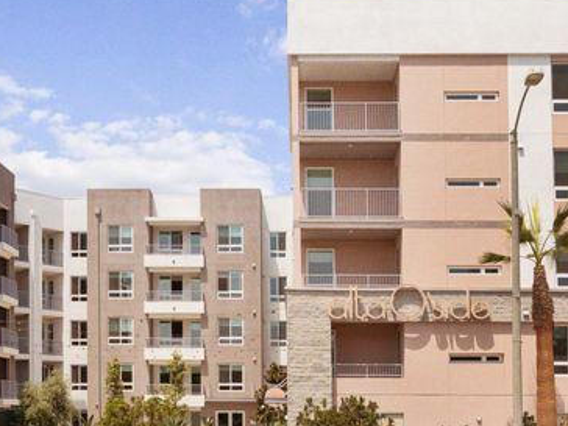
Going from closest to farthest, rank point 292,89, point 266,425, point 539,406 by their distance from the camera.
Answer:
point 539,406
point 292,89
point 266,425

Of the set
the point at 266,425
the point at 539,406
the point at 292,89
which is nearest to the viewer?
the point at 539,406

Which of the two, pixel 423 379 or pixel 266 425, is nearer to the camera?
pixel 423 379

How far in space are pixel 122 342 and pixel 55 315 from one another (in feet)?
18.6

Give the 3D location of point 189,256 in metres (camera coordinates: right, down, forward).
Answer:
(-5.59, 2.59, 64.00)

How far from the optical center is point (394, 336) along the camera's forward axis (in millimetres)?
35892

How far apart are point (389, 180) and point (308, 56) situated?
5421 mm

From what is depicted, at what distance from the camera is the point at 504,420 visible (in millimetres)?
33860

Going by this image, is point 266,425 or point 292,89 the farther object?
point 266,425

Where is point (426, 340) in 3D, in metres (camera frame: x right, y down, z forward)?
(4.60, 4.13, 34.30)

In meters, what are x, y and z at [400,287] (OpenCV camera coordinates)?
(3.74, 2.41, 34.33)

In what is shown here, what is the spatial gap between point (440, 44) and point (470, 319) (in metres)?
9.36

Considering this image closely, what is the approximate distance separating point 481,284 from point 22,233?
39.0 metres

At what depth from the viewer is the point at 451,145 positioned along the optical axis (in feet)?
118

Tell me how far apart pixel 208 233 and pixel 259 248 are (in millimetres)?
3227

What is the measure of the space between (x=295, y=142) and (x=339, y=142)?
149 centimetres

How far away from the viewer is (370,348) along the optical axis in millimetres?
35878

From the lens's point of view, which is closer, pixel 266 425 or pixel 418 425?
pixel 418 425

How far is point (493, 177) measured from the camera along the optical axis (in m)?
35.7

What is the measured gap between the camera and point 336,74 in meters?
37.8

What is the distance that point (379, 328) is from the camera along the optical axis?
3592 centimetres

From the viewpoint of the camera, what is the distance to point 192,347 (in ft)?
209

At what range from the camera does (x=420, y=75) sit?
36166mm
